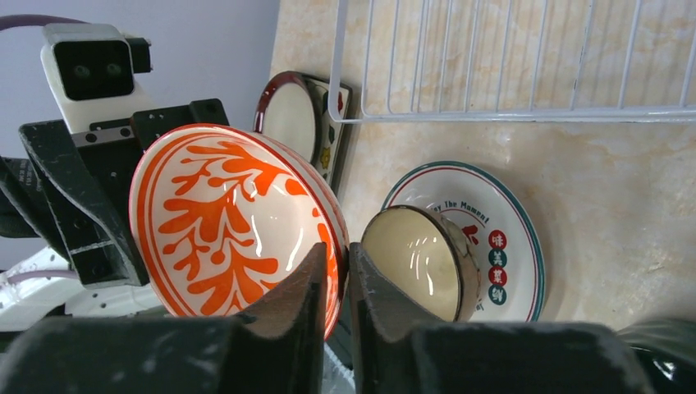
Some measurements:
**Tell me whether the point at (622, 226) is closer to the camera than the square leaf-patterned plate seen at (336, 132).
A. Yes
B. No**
A.

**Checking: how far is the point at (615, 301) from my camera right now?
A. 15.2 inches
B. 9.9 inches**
B.

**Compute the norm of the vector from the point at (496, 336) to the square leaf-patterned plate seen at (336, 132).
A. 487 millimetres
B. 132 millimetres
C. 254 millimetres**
A.

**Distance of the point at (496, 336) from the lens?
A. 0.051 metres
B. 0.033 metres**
B.

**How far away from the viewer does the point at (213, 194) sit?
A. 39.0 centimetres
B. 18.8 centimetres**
B.

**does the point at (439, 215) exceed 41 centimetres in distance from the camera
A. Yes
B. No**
B.

